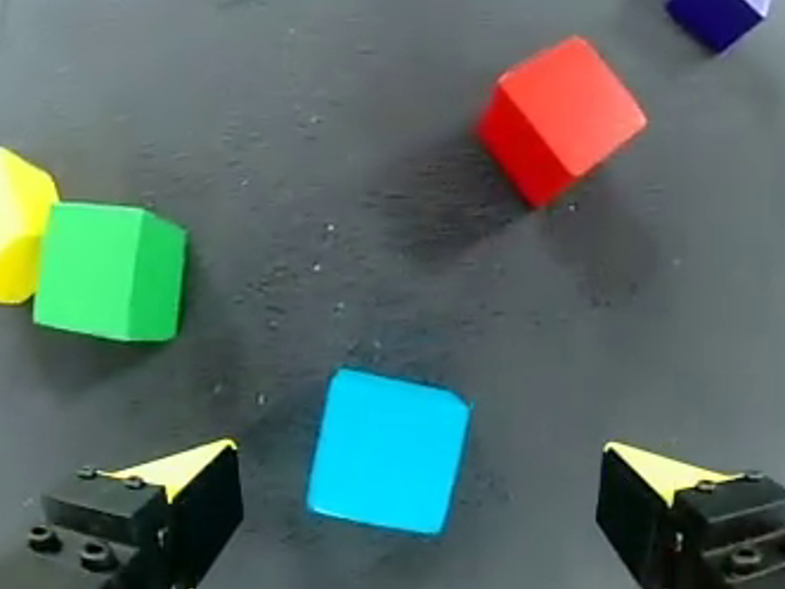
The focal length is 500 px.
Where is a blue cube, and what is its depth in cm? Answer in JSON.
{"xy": [391, 434], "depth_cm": 9.9}
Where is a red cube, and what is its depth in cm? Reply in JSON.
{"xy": [561, 114], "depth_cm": 11.2}
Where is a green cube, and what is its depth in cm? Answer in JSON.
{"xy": [114, 259], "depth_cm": 9.8}
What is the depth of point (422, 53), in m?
0.14
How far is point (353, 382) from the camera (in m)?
0.10
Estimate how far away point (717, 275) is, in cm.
14.4
